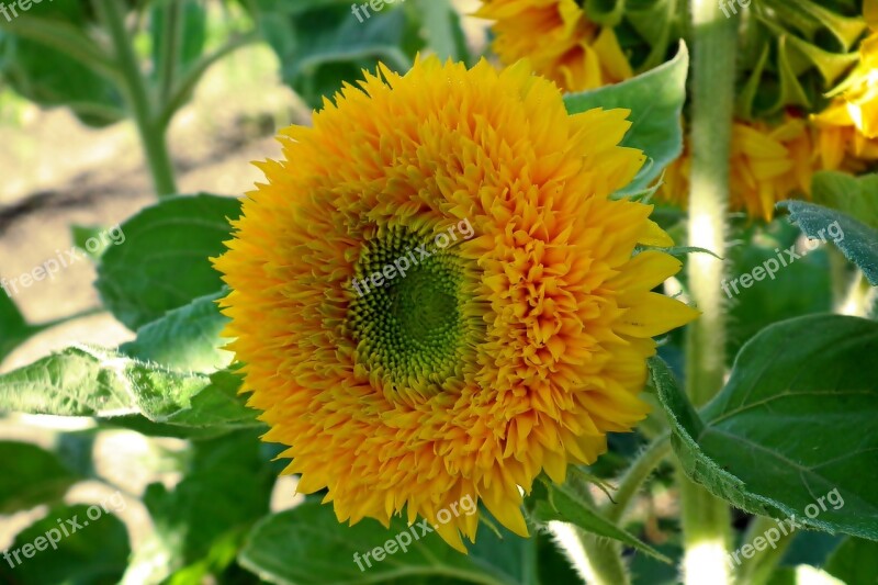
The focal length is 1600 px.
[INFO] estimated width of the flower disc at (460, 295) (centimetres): 13.5
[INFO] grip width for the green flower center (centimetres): 4.9
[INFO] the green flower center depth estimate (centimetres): 48.0
